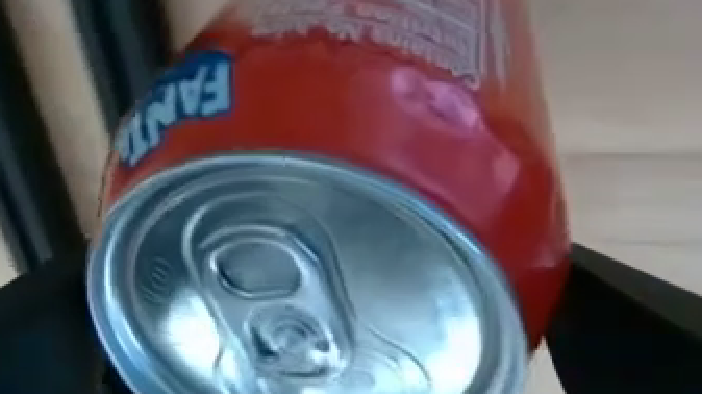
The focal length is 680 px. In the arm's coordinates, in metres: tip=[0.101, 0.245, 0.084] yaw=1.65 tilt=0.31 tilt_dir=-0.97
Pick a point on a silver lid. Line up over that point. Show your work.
Silver lid: at (305, 307)
Spot straight below the gripper: (320, 265)
Offset right in the picture ≈ 0.002 m
Offset up in the picture ≈ 0.010 m (measured in the arm's xy plane; from this camera angle, the point appears below the landing spot)
Picture right, in the arm's axes = (cos(yaw), sin(yaw)) = (cos(1.65), sin(1.65)) = (-0.079, 0.997)
Picture up, in the arm's axes = (-sin(yaw), cos(yaw)) = (-0.997, -0.079)
Move = offset right × picture right + offset up × picture up = 0.002 × (-0.079, 0.997) + 0.010 × (-0.997, -0.079) = (-0.010, 0.001) m
Goal = tip + move = (0.101, 0.245) + (-0.010, 0.001) = (0.091, 0.246) m
Distance to move = √((-0.010)² + 0.001²) = 0.010 m
Lined up to begin with (within 0.02 m)? 0.010 < 0.02, so yes
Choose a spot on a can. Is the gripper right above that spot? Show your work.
Can: at (328, 253)
Spot straight below the gripper: (320, 265)
Offset right in the picture ≈ 0.003 m
Offset up in the picture ≈ 0.019 m
Picture right, in the arm's axes = (cos(yaw), sin(yaw)) = (cos(1.65), sin(1.65)) = (-0.079, 0.997)
Picture up, in the arm's axes = (-sin(yaw), cos(yaw)) = (-0.997, -0.079)
Move = offset right × picture right + offset up × picture up = 0.003 × (-0.079, 0.997) + 0.019 × (-0.997, -0.079) = (-0.019, 0.001) m
Goal = tip + move = (0.101, 0.245) + (-0.019, 0.001) = (0.082, 0.246) m
Distance to move = √((-0.019)² + 0.001²) = 0.019 m
Lined up (within 0.02 m)? 0.019 < 0.02, so yes
